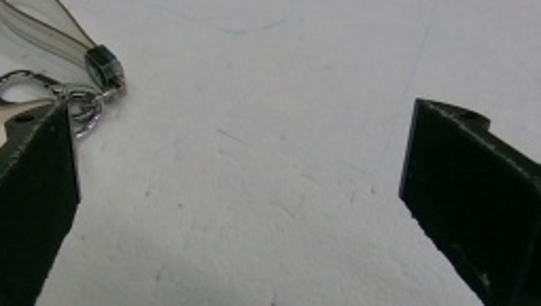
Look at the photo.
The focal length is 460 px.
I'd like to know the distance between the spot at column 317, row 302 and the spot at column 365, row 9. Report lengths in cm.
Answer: I get 18.2 centimetres.
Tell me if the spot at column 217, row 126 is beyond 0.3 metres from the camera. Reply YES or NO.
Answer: NO
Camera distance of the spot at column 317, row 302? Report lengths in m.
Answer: I'd say 0.149 metres.
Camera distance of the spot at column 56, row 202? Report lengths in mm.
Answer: Its depth is about 91 millimetres.
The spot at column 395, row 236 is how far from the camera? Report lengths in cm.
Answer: Close to 17.2 centimetres.
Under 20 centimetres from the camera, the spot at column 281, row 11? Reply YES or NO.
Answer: NO
